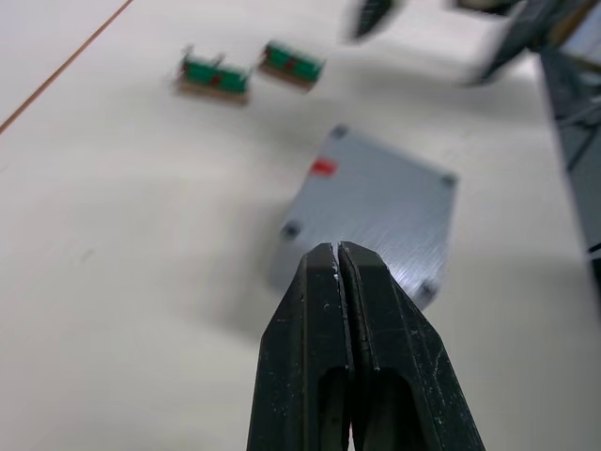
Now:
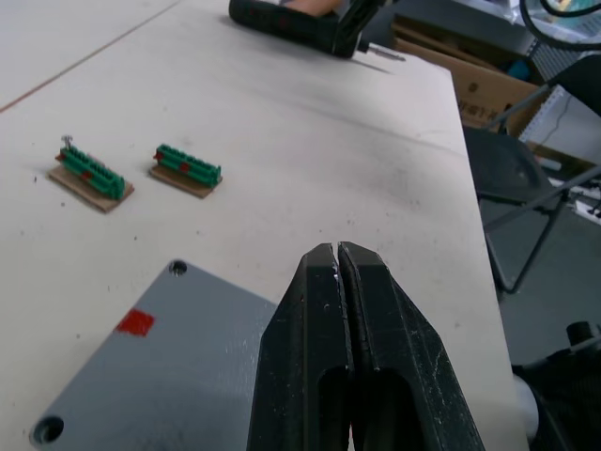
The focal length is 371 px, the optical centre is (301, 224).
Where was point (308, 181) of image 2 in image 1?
[392, 82]
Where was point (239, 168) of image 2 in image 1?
[331, 71]
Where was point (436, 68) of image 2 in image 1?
out of view
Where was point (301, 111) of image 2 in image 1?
hidden
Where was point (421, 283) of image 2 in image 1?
[500, 165]
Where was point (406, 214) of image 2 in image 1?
[480, 109]
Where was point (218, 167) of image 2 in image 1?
[321, 67]
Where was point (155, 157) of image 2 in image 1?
[263, 60]
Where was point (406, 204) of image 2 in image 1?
[479, 101]
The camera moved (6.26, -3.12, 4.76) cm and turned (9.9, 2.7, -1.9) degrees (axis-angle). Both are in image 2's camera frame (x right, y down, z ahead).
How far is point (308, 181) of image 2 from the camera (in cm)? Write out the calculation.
In image 1: (392, 82)
Lens distortion: small
Corrected for the turn = (392, 82) rotated by (-9.9, -2.7, 1.9) degrees = (373, 155)
Disparity in x = 373 - 308 = 65 px
Pixels from centre = 373 - 301 = 72 px
Depth = (focal length * move right - pixels from centre * move ahead) / disparity = (371 * 6.26 - 72 * 4.76) / 65 = (2322.46 - 342.72) / 65 = 1979.74 / 65 = 30.5 cm
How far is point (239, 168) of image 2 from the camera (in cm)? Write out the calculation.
In image 1: (331, 71)
Lens distortion: small
Corrected for the turn = (331, 71) rotated by (-9.9, -2.7, 1.9) degrees = (316, 143)
Disparity in x = 316 - 239 = 77 px
Pixels from centre = 316 - 301 = 15 px
Depth = (focal length * move right - pixels from centre * move ahead) / disparity = (371 * 6.26 - 15 * 4.76) / 77 = (2322.46 - 71.4) / 77 = 2251.06 / 77 = 29.2 cm
